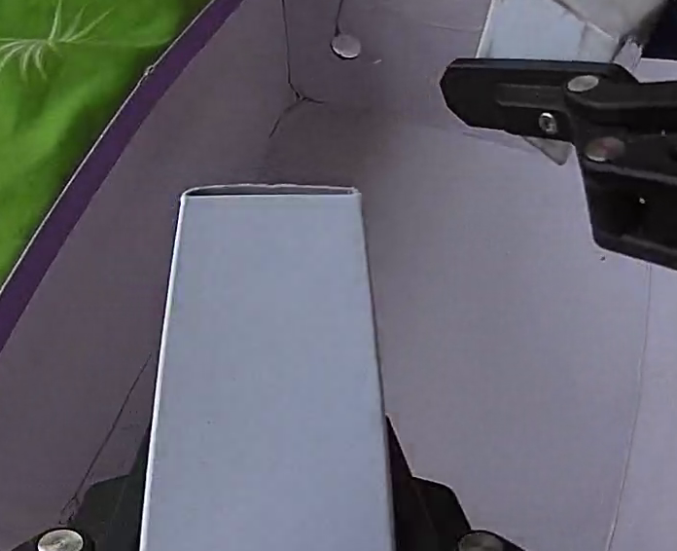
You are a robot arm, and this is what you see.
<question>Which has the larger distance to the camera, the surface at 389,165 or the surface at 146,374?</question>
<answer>The surface at 389,165</answer>
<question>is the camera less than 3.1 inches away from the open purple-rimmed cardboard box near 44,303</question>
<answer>No</answer>
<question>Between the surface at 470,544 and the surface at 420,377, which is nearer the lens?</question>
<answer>The surface at 470,544</answer>
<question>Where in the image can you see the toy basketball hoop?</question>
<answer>Not in view</answer>
